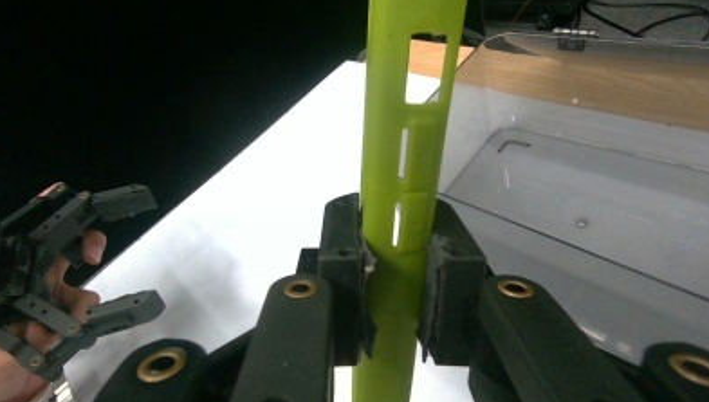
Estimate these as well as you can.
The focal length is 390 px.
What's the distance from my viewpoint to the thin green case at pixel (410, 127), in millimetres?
Approx. 78 millimetres
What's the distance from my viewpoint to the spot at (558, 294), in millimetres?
Approx. 273 millimetres
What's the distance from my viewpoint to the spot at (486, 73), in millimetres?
Approx. 338 millimetres
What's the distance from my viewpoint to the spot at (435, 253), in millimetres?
Approx. 82 millimetres
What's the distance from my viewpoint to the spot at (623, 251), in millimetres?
Approx. 278 millimetres
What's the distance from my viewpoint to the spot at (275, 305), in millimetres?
Approx. 67 millimetres
